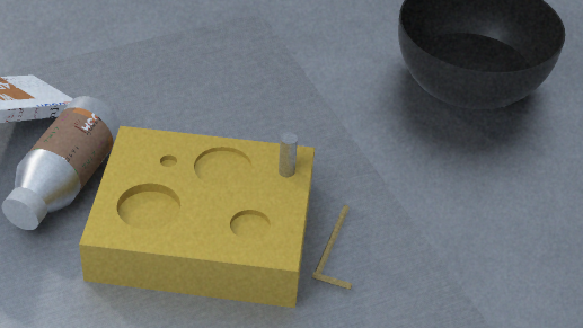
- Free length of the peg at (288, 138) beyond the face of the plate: 3 centimetres
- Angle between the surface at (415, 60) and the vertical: 8°
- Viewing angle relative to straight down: 46°
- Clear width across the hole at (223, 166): 4 centimetres
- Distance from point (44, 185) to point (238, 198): 14 centimetres
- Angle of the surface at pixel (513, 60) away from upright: 90°
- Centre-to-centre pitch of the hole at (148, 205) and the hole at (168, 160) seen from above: 5 centimetres
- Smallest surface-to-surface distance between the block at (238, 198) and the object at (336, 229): 1 centimetre
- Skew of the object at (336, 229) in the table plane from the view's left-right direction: 71°
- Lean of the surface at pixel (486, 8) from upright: 18°
